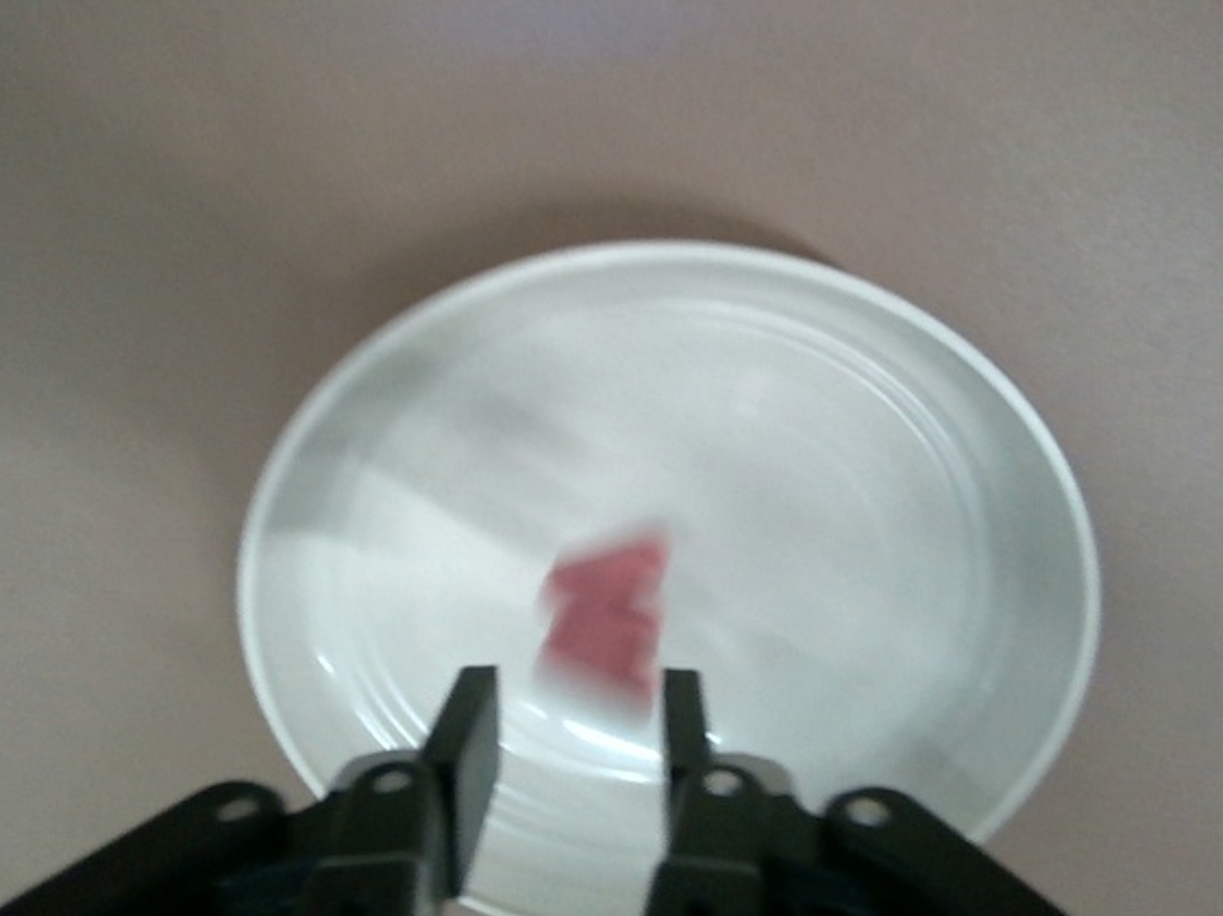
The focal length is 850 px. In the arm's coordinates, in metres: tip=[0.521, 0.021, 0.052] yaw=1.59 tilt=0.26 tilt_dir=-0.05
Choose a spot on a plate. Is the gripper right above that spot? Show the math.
Plate: pixel (867, 510)
Spot straight below the gripper: (596, 575)
Gap right in the image ≈ 0.066 m
Gap up in the image ≈ 0.019 m
Image right, in the arm's axes = (cos(yaw), sin(yaw)) = (cos(1.59), sin(1.59)) = (-0.019, 1.000)
Image up, in the arm's axes = (-sin(yaw), cos(yaw)) = (-1.000, -0.019)
Move = gap right * image right + gap up * image up = 0.066 * (-0.019, 1.000) + 0.019 * (-1.000, -0.019) = (-0.020, 0.066) m
New position = tip + move = (0.521, 0.021) + (-0.020, 0.066) = (0.501, 0.087) m
Distance to move = sqrt((-0.020)^2 + 0.066^2) = 0.069 m
Lined up (within 0.02 m)? 0.069 >= 0.02, so no
